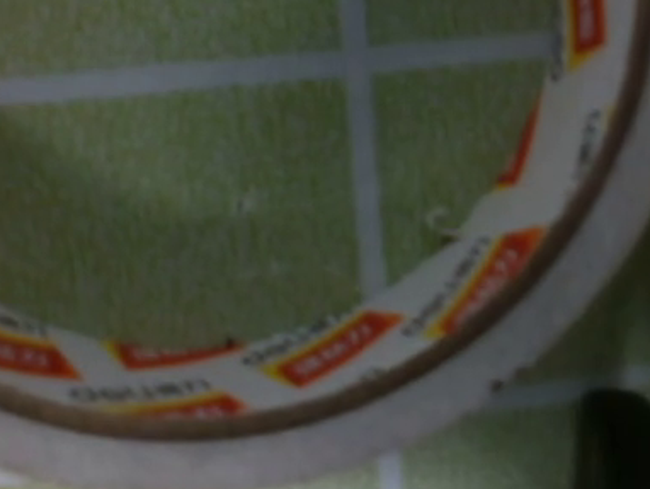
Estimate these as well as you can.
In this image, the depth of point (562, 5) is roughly 107 mm.
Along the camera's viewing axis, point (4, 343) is 98 mm out.
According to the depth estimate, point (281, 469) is 95 mm from the camera.
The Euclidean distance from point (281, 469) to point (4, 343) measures 28 mm.
